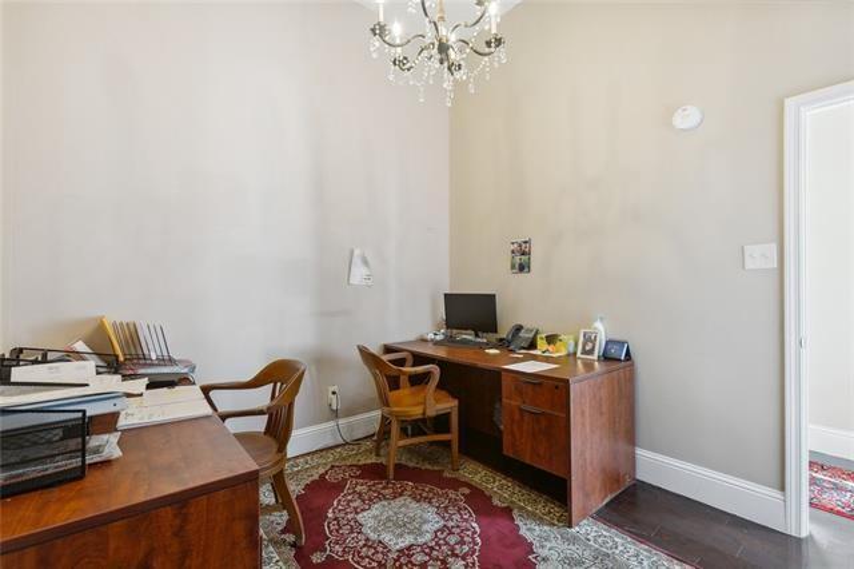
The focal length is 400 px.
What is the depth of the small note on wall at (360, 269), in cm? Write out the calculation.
Opposite edges: (360, 248), (360, 285)
Physical span parallel to the image plane ≈ 28.6 cm
Span in pixels = 285 - 248 = 37 px
Distance from the camera = focal length × physical span / span in pixels = 400 × 28.6 / 37 = 309.2 cm
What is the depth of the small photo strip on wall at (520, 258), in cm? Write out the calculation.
Opposite edges: (521, 239), (521, 274)
Physical span parallel to the image plane ≈ 27.1 cm
Span in pixels = 274 - 239 = 35 px
Distance from the camera = focal length × physical span / span in pixels = 400 × 27.1 / 35 = 309.7 cm
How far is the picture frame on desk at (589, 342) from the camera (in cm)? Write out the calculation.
Opposite edges: (589, 329), (589, 359)
Physical span parallel to the image plane ≈ 18.7 cm
Span in pixels = 359 - 329 = 30 px
Distance from the camera = focal length × physical span / span in pixels = 400 × 18.7 / 30 = 249.3 cm
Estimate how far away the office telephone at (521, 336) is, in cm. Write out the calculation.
Opposite edges: (508, 342), (535, 341)
Physical span parallel to the image plane ≈ 19.4 cm
Span in pixels = √((535 - 508)² + (342 - 341)²) = 27 px
Distance from the camera = focal length × physical span / span in pixels = 400 × 19.4 / 27 = 287.4 cm
